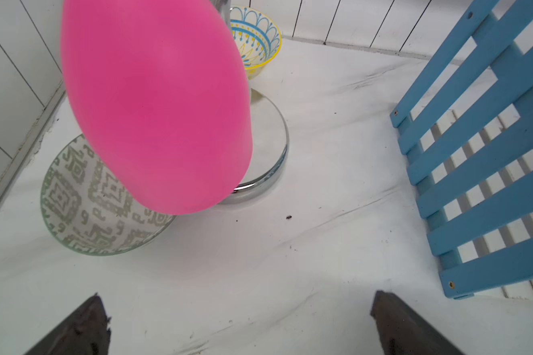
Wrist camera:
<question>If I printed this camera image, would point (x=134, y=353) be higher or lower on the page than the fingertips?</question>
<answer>Lower.</answer>
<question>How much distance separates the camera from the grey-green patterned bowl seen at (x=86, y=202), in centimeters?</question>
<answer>Around 24.3 centimetres.</answer>
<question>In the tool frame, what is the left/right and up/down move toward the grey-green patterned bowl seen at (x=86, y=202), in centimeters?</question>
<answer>13.4 centimetres left / 5.9 centimetres down.</answer>
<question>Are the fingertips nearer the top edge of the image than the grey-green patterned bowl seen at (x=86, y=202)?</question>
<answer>No.</answer>
